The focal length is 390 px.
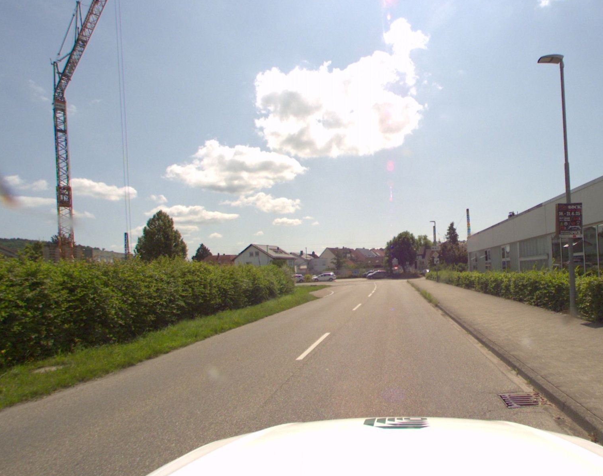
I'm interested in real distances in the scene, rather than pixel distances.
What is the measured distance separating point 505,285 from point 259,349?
36.4 ft

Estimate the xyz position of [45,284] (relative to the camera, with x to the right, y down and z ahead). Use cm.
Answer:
(-513, 102, 948)

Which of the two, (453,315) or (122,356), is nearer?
(122,356)

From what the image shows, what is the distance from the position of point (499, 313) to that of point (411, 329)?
3.11m

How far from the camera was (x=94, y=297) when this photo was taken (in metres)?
10.6

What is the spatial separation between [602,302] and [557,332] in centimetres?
178

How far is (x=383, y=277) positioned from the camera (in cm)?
7143

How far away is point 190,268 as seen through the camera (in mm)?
16376

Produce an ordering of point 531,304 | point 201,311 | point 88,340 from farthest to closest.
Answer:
point 201,311 > point 531,304 > point 88,340

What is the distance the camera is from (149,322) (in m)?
12.8

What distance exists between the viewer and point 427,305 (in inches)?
648

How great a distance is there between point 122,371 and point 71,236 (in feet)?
185

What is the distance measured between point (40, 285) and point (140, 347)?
224 centimetres

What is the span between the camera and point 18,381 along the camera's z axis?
7114mm

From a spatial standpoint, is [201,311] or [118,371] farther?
[201,311]

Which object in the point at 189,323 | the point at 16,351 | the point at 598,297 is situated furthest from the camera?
the point at 189,323

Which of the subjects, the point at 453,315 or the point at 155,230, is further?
the point at 155,230

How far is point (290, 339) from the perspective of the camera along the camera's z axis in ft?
31.1

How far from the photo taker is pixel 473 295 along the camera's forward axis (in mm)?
17607

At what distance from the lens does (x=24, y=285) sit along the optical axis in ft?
29.8

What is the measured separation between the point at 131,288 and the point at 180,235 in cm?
5168

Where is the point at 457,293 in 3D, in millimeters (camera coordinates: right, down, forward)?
(8737, 3025, 20232)

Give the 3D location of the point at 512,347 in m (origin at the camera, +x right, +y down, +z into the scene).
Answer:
(3.64, 1.87, 5.97)
